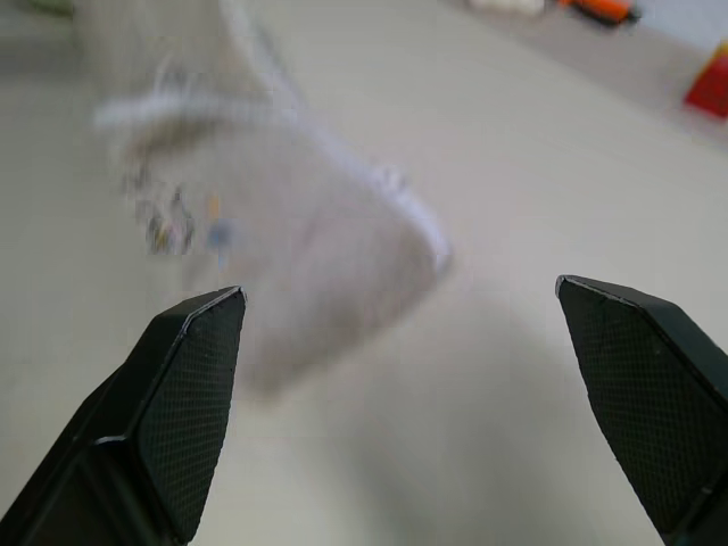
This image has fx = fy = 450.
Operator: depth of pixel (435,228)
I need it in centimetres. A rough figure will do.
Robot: Maybe 25 cm.
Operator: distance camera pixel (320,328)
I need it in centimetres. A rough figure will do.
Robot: Somewhere near 20 cm.
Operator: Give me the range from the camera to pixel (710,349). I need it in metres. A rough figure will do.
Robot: Looks like 0.07 m.
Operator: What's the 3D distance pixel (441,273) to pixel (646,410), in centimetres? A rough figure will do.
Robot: My estimate is 16 cm.
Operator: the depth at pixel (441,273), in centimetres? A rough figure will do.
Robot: Close to 23 cm.
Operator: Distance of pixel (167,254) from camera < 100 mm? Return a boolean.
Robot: False
